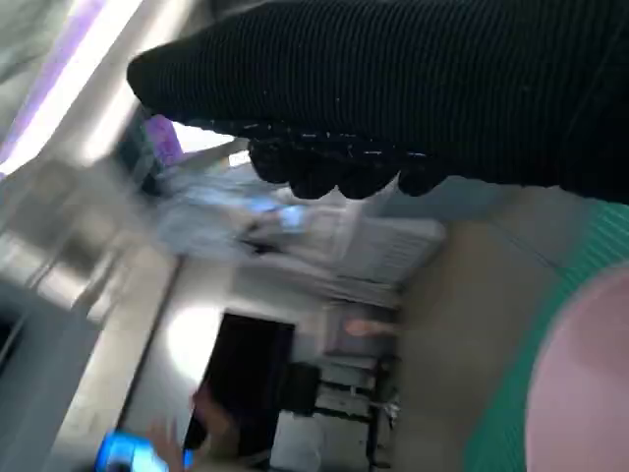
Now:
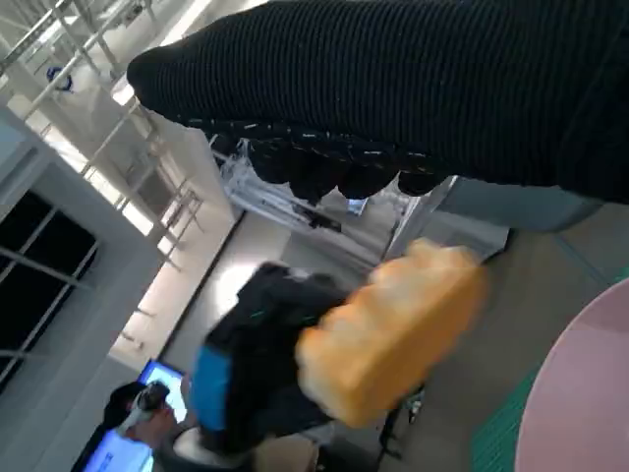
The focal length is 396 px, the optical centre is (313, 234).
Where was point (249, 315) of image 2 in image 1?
moved
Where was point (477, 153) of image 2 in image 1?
on the gripper
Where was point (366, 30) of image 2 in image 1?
moved
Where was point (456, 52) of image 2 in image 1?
on the gripper
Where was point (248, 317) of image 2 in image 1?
moved
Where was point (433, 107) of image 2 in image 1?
on the gripper
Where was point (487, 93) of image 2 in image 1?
on the gripper
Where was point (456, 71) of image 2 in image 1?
on the gripper
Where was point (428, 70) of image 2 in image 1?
on the gripper
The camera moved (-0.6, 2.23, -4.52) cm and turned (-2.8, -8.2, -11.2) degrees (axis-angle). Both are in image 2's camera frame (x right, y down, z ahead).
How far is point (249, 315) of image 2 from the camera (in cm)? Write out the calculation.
Match in image 1: it moved, so can't triangulate
Estimated depth ~ 19.8 cm
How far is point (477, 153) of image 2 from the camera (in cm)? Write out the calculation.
Match in image 1: it moves with the camera, so can't triangulate
Estimated depth ~ 7.6 cm
